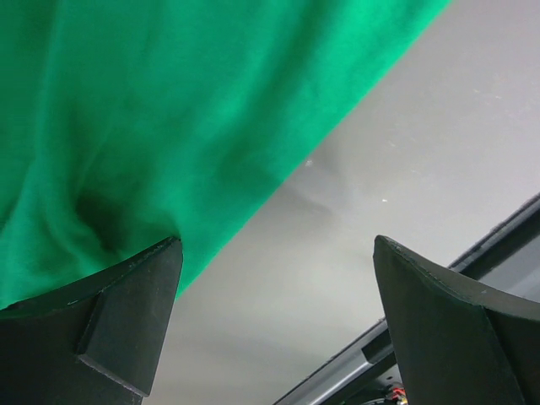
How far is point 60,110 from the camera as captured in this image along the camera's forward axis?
10.4 cm

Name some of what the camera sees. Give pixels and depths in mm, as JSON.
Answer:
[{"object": "green t-shirt", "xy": [170, 110], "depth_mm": 114}]

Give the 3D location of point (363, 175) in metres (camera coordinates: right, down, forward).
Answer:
(0.043, -0.013, 0.158)

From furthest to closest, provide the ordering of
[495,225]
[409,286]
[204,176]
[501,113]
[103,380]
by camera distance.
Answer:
[495,225] > [501,113] > [204,176] > [409,286] > [103,380]

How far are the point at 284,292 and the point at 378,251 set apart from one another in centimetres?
7.6

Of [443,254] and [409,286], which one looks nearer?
[409,286]

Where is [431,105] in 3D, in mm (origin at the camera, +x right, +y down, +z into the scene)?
(69, -43, 144)

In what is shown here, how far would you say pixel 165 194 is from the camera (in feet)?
0.435

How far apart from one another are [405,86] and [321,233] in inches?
3.19

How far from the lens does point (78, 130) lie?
11.0 centimetres

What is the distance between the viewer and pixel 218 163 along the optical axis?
129 millimetres

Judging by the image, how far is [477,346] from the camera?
0.232 ft

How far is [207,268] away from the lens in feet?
0.561

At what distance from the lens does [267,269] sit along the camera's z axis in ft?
0.599

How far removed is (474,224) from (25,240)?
232 millimetres

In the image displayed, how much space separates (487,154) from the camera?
16.9 cm

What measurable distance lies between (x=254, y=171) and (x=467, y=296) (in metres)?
0.084
